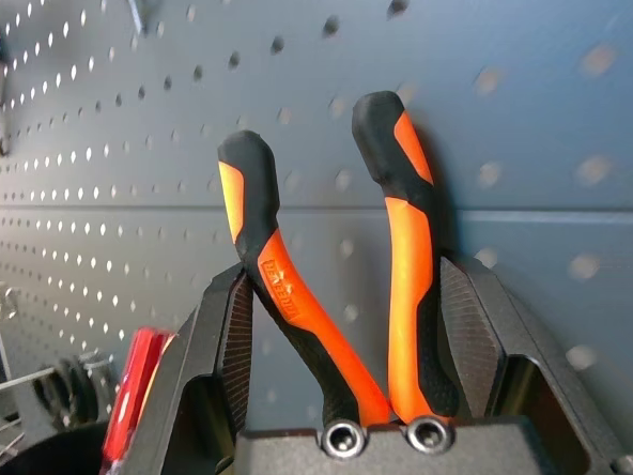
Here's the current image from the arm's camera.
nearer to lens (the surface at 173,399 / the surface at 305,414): The surface at 173,399.
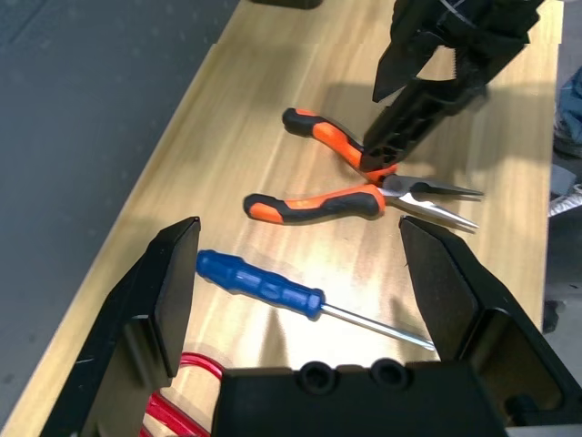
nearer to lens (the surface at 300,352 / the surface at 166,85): The surface at 300,352.
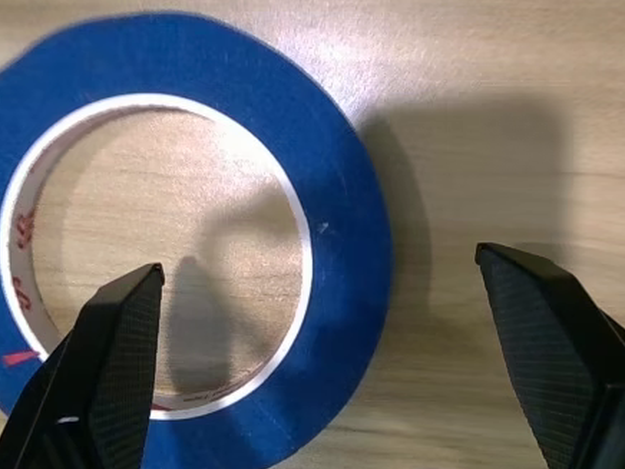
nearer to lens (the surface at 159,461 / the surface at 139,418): The surface at 139,418.
